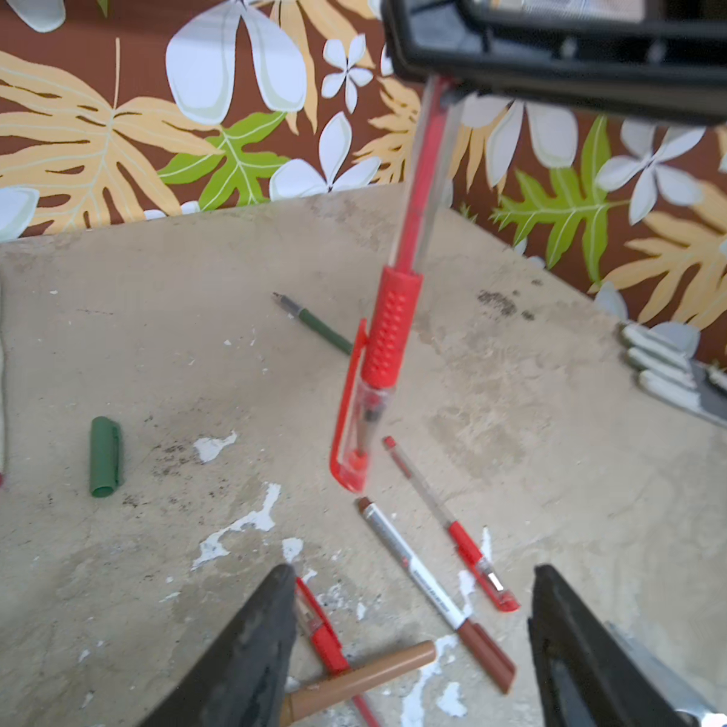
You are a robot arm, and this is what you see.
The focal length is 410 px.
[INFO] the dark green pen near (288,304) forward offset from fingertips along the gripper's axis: 35.2 cm
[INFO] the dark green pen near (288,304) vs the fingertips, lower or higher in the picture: higher
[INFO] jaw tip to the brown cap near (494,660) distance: 19.7 cm
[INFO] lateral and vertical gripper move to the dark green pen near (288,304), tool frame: 13.3 cm left, then 6.0 cm down
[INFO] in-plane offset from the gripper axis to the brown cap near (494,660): 4.9 cm right, then 17.3 cm down
